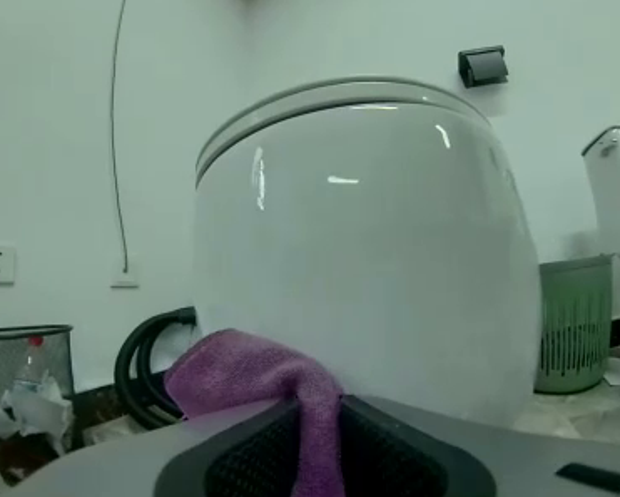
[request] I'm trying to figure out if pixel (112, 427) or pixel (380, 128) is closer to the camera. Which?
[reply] Pixel (380, 128).
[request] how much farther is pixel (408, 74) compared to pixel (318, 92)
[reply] 79.8cm.
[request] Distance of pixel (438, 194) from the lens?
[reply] 12.6cm.
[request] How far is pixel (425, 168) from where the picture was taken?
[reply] 12.7cm.
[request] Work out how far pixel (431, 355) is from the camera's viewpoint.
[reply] 11.6cm.
